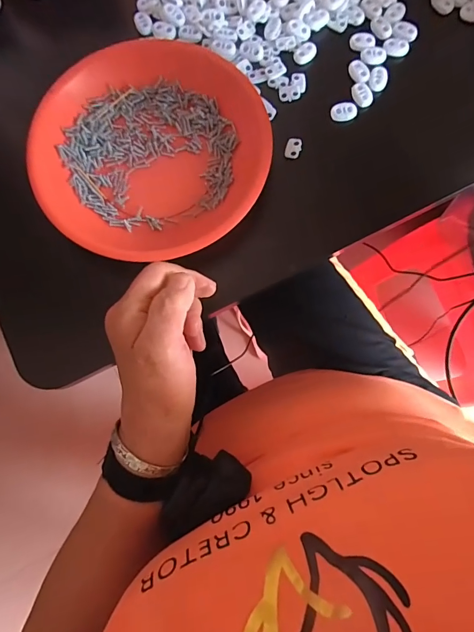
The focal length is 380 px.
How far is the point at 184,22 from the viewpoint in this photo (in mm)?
354

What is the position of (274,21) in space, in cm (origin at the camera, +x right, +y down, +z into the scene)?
(3.5, -27.4, 35.6)

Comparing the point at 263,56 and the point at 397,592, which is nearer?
the point at 397,592

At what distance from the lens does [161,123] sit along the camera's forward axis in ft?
1.11

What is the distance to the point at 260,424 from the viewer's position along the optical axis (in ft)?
1.16

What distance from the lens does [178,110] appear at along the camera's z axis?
340 mm

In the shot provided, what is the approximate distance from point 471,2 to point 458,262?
38.2 centimetres

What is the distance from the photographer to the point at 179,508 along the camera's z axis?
25.4cm

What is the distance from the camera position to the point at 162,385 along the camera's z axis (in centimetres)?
22.8

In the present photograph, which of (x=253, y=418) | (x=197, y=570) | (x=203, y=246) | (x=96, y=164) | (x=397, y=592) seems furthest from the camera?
(x=253, y=418)

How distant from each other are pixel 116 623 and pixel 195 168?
31.9cm

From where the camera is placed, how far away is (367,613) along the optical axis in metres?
0.16

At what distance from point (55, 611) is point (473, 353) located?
636 millimetres

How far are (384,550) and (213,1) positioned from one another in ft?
1.48

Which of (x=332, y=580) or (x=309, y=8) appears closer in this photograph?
(x=332, y=580)

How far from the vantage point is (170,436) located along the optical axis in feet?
0.79

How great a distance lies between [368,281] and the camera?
0.85m

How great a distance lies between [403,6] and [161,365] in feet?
1.30

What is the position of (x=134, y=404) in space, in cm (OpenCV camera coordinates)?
(-6.5, 5.6, 24.4)

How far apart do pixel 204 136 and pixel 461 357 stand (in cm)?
56.0

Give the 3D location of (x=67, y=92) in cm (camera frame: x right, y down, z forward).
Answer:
(-14.6, -19.2, 32.9)

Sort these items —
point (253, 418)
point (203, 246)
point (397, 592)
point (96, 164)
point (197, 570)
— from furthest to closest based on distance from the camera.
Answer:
point (253, 418) > point (96, 164) > point (203, 246) > point (197, 570) > point (397, 592)

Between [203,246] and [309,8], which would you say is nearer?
[203,246]
